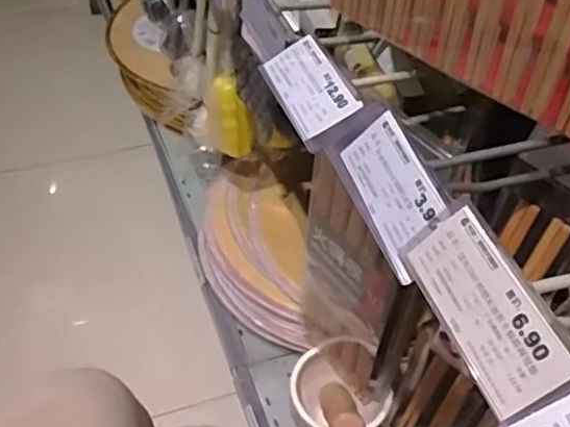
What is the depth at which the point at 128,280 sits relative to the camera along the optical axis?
1.248m

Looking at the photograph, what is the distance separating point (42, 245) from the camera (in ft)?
4.100

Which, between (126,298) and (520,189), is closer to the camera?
(520,189)

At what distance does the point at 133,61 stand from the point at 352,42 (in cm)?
70.3

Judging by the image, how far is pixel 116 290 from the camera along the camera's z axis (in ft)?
4.092

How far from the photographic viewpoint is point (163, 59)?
45.92 inches

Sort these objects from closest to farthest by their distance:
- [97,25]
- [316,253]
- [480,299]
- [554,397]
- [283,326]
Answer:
[554,397], [480,299], [316,253], [283,326], [97,25]

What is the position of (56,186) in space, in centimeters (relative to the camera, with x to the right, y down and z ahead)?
(-47.0, -5.5, 130.5)

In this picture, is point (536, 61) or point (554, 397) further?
point (536, 61)

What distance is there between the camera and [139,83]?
1117 millimetres

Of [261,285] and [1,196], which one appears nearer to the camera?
[261,285]

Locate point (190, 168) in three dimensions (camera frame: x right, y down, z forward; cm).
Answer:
(-15.4, -7.3, 102.8)

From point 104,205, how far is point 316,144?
0.989 m

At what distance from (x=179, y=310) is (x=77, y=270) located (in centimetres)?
21.7

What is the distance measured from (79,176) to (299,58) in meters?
0.984

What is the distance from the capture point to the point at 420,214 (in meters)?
0.326

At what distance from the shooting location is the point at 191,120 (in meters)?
1.007

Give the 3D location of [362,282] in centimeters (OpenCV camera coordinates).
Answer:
(6.8, 6.1, 56.1)

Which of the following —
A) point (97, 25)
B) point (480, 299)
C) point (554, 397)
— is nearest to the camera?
point (554, 397)

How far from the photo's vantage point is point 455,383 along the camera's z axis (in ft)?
1.773

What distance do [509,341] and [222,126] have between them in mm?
650

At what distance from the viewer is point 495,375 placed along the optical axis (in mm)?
269

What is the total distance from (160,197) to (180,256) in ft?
0.438
